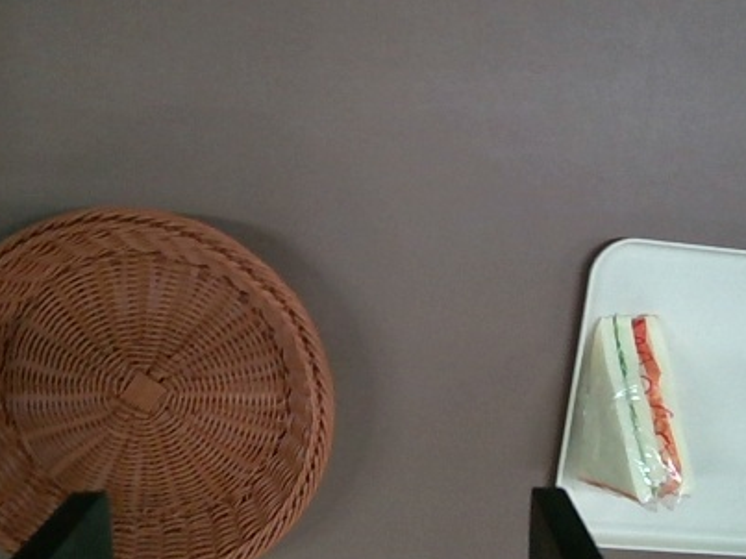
With the sandwich as reference, select right or left: where is the round reddish-brown wicker basket near (119, 352) in the image?
1) left
2) right
1) left
Quick one: the sandwich wider than 5.4 centimetres?
1) No
2) Yes
2) Yes
In the image, to move the sandwich to the round reddish-brown wicker basket near (119, 352), is the direction down or up?
1) down
2) up
2) up
